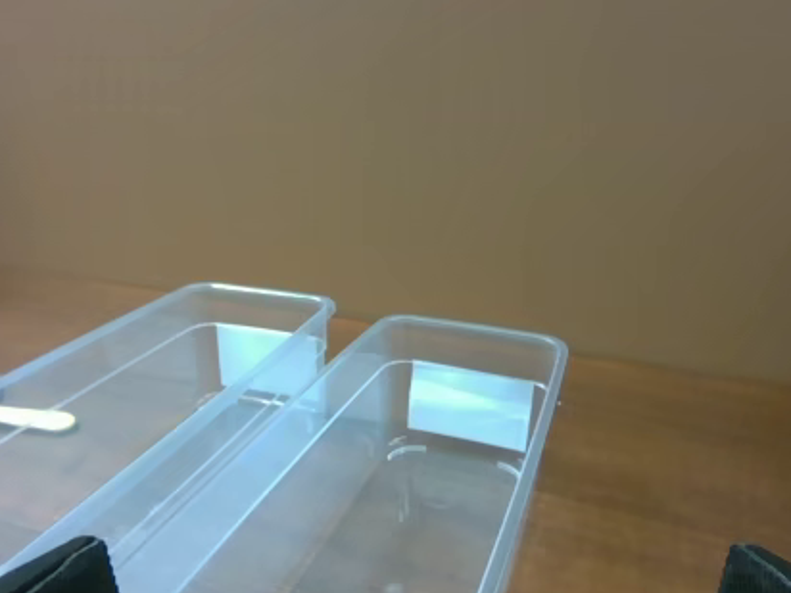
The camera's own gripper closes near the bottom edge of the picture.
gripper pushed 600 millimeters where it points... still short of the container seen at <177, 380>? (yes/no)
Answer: No.
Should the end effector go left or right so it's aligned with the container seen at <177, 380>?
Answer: From what I can see, left.
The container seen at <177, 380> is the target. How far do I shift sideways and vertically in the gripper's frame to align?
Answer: You'd move 193 millimeters to the left and 162 millimeters down.
